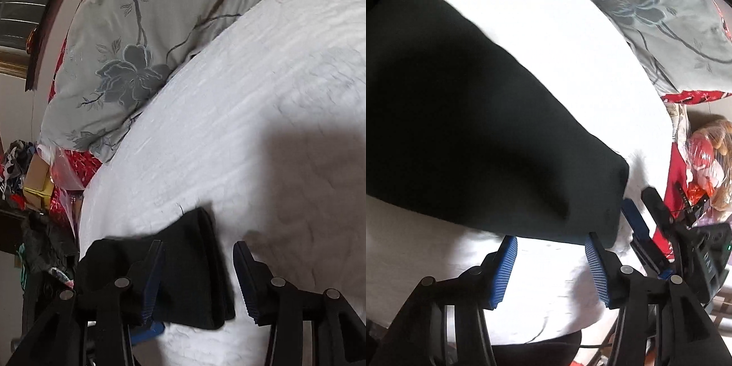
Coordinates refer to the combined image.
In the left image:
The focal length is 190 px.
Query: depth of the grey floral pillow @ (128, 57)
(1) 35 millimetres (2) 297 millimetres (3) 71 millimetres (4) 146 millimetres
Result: 2
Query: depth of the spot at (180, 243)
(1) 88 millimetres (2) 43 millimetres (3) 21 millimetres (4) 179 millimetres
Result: 4
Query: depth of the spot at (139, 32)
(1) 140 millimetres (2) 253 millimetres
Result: 2
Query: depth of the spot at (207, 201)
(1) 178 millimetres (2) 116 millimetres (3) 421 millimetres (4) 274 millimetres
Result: 1
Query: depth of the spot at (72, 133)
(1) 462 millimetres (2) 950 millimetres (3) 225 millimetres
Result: 1
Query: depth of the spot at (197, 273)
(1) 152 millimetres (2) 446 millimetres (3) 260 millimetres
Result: 1
